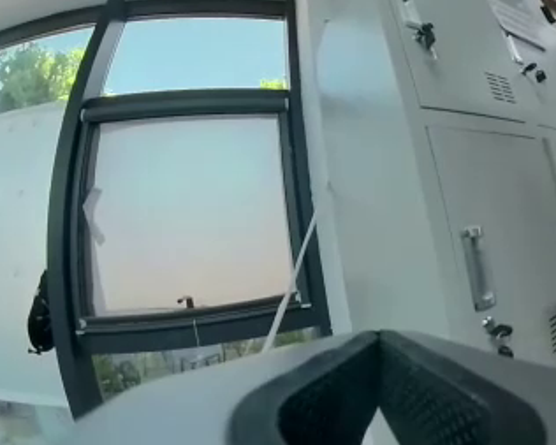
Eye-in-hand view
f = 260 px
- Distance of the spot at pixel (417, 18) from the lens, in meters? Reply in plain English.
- From the lens, the spot at pixel (417, 18) is about 0.336 meters away.
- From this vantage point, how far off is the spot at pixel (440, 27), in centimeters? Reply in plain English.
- The camera sees the spot at pixel (440, 27) at a depth of 33.9 centimeters.
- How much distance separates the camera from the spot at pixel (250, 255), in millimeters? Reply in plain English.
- From where the picture was taken, the spot at pixel (250, 255) is about 1012 millimeters away.
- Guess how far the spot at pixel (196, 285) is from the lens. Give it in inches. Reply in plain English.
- The spot at pixel (196, 285) is at a depth of 38.8 inches.
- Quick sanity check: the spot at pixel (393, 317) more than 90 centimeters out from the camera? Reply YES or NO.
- NO.
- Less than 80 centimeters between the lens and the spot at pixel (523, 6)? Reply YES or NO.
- NO.
